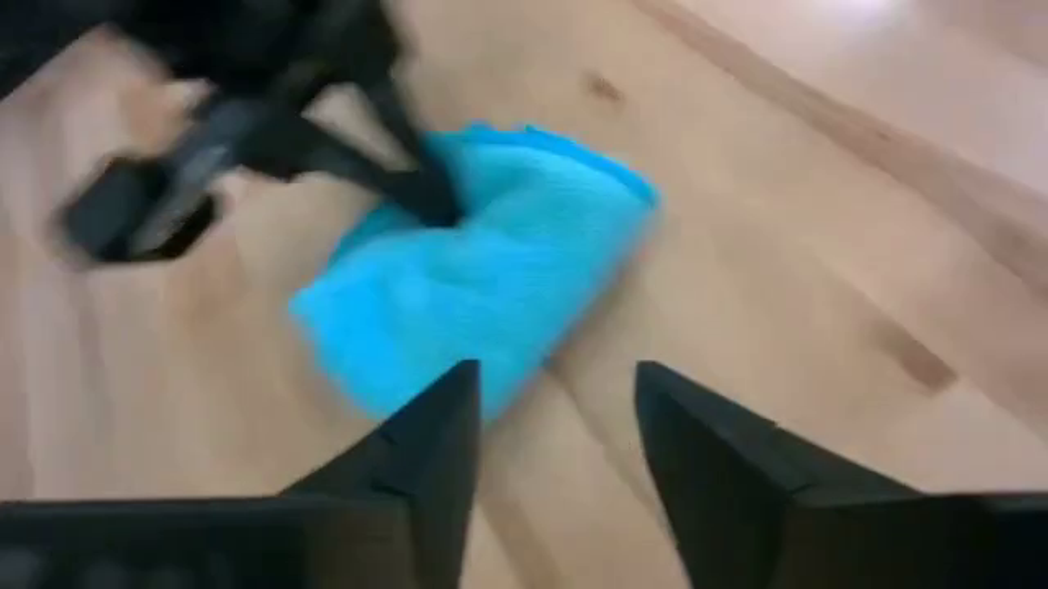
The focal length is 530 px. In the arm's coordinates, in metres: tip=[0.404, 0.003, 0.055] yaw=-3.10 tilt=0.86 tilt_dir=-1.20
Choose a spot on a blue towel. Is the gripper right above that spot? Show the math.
Blue towel: at (431, 296)
Going straight down, the gripper lands at: (628, 436)
Error right in the picture ≈ -0.059 m
Error up in the picture ≈ 0.046 m
Picture right, in the arm's axes = (cos(yaw), sin(yaw)) = (cos(-3.10), sin(-3.10)) = (-0.999, -0.042)
Picture up, in the arm's axes = (-sin(yaw), cos(yaw)) = (0.042, -0.999)
Move = error right × picture right + error up × picture up = -0.059 × (-0.999, -0.042) + 0.046 × (0.042, -0.999) = (0.061, -0.043) m
Goal = tip + move = (0.404, 0.003) + (0.061, -0.043) = (0.465, -0.040) m
Length of the move = √(0.061² + (-0.043)²) = 0.075 m
Lined up (within 0.02 m)? 0.075 ≥ 0.02, so no
